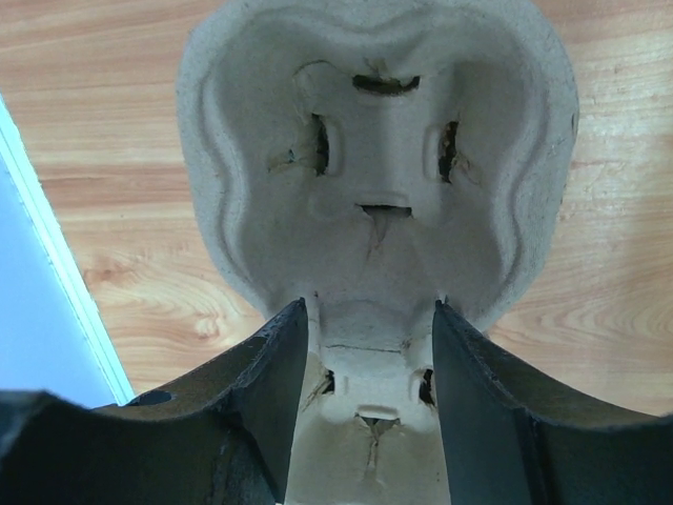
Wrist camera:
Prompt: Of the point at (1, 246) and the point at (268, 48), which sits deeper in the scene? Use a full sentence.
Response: From the camera's viewpoint, the farther of the point at (1, 246) and the point at (268, 48) is the point at (1, 246).

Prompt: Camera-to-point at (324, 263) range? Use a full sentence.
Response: The camera sees the point at (324, 263) at a depth of 16.2 cm.

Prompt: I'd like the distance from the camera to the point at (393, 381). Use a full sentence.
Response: In camera coordinates, the point at (393, 381) has a depth of 21.1 cm.

